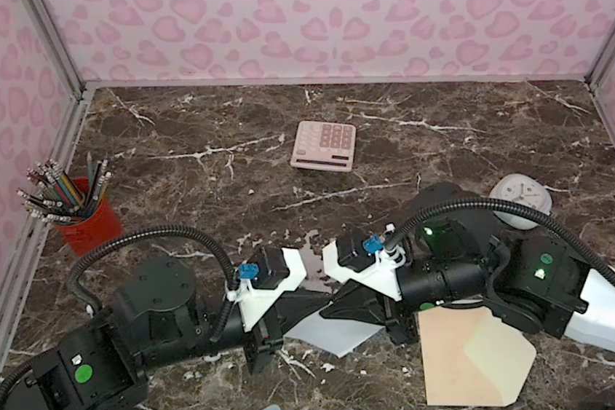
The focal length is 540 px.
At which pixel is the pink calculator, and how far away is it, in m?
(322, 146), 1.093 m
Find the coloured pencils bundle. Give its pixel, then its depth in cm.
(51, 194), 86.4 cm
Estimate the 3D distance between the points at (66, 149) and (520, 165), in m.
0.94
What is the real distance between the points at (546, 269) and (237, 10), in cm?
81.2
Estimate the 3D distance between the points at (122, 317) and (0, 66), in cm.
72.0
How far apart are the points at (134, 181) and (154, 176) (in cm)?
3.9
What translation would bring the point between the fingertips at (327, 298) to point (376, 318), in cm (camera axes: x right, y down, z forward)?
5.6, 2.3, 0.1
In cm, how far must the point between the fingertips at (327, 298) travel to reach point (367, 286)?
7.8
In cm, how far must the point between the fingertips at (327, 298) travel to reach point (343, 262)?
10.0
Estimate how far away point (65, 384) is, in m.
0.48
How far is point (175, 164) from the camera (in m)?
1.10
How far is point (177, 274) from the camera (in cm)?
49.6
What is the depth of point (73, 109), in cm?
124.6
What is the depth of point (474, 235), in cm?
51.1
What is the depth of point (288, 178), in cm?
106.5
